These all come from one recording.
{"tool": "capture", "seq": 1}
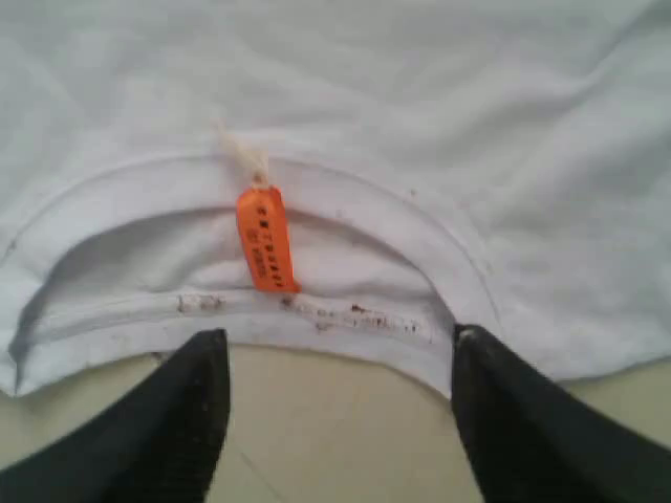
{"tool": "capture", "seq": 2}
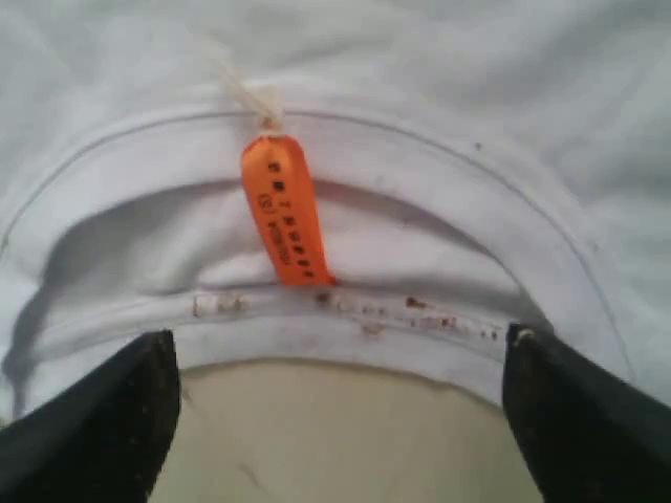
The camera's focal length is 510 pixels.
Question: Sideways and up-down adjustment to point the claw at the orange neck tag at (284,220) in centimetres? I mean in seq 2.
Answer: left: 1.5, up: 2.6

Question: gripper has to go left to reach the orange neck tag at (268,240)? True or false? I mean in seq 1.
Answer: True.

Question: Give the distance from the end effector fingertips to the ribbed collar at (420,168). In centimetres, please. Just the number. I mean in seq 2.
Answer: 5.9

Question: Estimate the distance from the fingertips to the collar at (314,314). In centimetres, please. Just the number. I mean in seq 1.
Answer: 8.5

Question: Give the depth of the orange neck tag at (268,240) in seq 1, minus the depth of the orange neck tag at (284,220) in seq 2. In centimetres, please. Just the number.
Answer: 3.9

